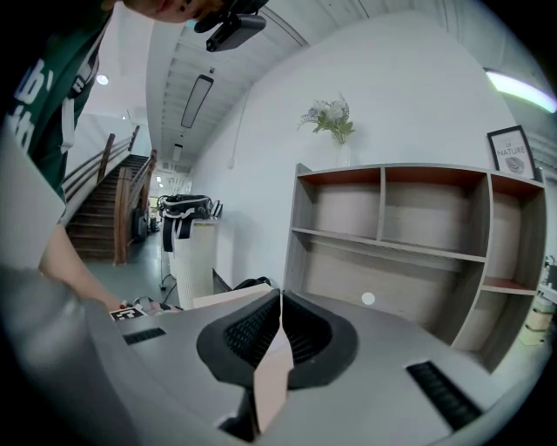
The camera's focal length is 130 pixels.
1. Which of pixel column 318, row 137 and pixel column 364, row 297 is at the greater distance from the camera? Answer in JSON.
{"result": "pixel column 318, row 137"}
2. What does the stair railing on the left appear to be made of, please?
The stair railing appears to be made of wood.
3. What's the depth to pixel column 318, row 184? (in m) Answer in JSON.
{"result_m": 0.583}
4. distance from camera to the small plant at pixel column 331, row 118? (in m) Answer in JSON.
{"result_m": 0.394}
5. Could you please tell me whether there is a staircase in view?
Yes, there is.
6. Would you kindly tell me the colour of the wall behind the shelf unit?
The wall is white.
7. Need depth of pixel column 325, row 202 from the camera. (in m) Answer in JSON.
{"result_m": 0.576}
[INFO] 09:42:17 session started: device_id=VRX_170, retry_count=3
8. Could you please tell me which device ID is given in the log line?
VRX_170
